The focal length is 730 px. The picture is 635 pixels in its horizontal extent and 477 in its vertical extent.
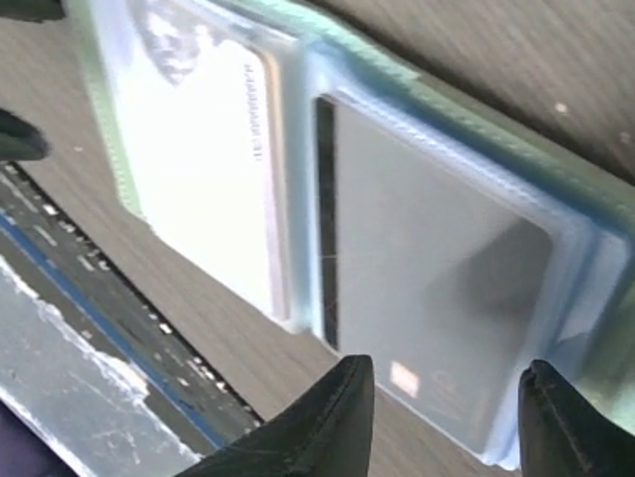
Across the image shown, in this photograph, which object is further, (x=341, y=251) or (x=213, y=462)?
(x=341, y=251)

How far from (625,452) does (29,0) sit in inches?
6.88

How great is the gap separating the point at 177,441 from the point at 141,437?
0.235 ft

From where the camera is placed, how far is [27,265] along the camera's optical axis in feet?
1.26

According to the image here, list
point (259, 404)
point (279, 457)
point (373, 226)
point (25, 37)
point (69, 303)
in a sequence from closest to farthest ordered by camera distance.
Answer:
point (279, 457), point (373, 226), point (25, 37), point (259, 404), point (69, 303)

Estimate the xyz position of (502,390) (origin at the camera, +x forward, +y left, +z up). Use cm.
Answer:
(14.9, -3.9, -3.2)

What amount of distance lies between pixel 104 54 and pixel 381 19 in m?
0.08

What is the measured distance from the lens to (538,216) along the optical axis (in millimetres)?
116

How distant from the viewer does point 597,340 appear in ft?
0.41

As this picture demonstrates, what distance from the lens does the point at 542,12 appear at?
106mm

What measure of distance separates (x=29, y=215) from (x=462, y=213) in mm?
266

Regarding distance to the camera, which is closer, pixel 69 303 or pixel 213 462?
pixel 213 462

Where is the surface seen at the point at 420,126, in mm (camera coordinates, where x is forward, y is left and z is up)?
(126, -18, 19)

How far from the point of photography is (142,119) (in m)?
0.19

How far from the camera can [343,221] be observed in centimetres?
15.6

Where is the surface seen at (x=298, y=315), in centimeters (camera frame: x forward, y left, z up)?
(19.2, 0.4, -2.0)

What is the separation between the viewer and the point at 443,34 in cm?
12.2

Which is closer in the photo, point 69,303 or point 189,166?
point 189,166

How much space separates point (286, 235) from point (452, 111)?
0.06 metres

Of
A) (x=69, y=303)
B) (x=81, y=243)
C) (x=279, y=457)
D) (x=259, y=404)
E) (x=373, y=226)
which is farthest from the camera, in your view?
(x=69, y=303)

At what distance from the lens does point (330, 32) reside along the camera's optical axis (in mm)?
136

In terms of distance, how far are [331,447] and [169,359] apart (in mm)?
257

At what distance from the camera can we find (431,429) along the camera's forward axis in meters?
0.21
